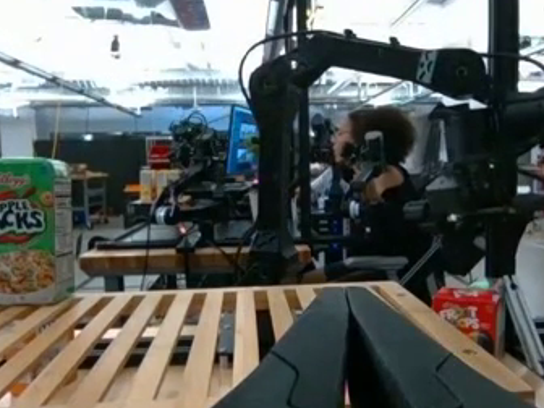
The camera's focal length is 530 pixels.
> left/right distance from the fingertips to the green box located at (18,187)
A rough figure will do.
The off-center distance of the green box from the gripper centerline is 9 in left.
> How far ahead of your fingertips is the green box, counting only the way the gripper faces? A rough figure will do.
The along-axis distance from the fingertips to the green box works out to 11 in.
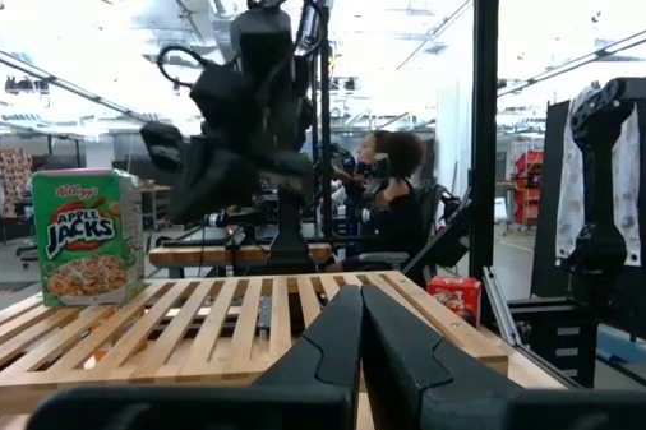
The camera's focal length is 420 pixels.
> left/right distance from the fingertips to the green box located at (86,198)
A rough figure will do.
The off-center distance of the green box from the gripper centerline is 9 in left.
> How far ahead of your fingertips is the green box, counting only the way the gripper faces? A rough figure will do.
The along-axis distance from the fingertips to the green box works out to 10 in.
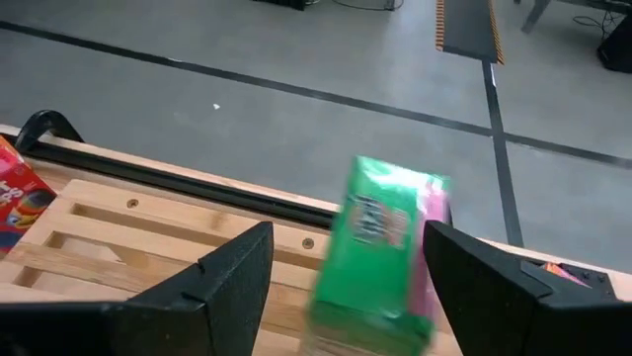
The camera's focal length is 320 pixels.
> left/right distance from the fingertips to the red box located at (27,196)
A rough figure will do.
The off-center distance of the red box located at (27,196) from the gripper centerline is 13 in left.
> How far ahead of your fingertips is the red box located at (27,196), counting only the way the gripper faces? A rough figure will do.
The along-axis distance from the fingertips to the red box located at (27,196) works out to 8 in.
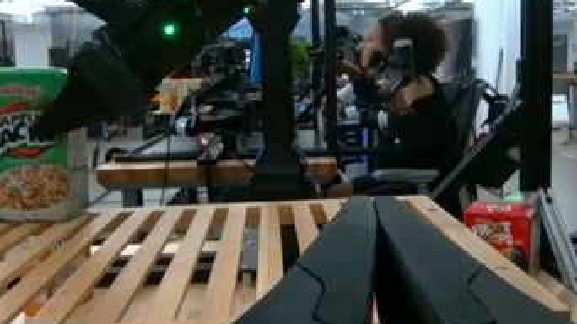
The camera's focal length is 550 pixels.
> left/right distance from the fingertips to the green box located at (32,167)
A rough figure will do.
The off-center distance of the green box located at (32,167) from the gripper centerline is 9 in left.
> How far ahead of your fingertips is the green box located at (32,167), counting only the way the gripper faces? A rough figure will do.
The along-axis distance from the fingertips to the green box located at (32,167) works out to 10 in.
